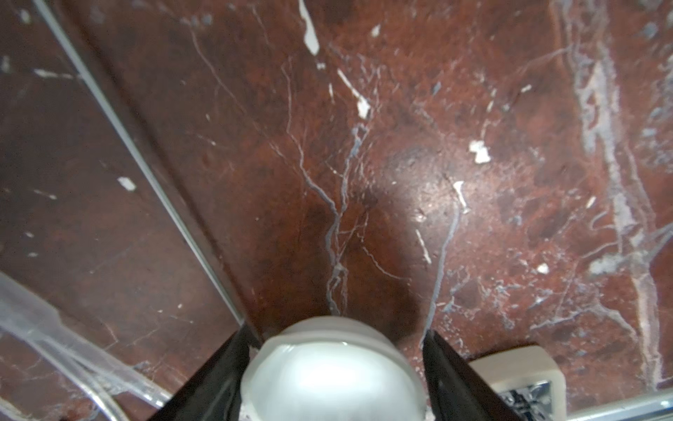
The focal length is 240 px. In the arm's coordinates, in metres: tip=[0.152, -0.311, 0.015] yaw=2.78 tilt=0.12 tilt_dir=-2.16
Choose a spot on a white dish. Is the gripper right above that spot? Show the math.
White dish: at (331, 375)
Where the gripper would land: (333, 346)
Offset right in the picture ~ -0.001 m
Offset up in the picture ~ 0.005 m, after correcting for the viewing angle (in raw pixels, the point is below the landing spot)
Picture right, in the arm's axes = (cos(yaw), sin(yaw)) = (cos(2.78), sin(2.78)) = (-0.935, 0.354)
Picture up, in the arm's axes = (-sin(yaw), cos(yaw)) = (-0.354, -0.935)
Move = offset right * picture right + offset up * picture up = -0.001 * (-0.935, 0.354) + 0.005 * (-0.354, -0.935) = (-0.001, -0.005) m
New position = tip + move = (0.152, -0.311) + (-0.001, -0.005) = (0.151, -0.316) m
Distance to move = sqrt((-0.001)**2 + (-0.005)**2) = 0.005 m
Lined up (within 0.02 m)? 0.005 < 0.02, so yes
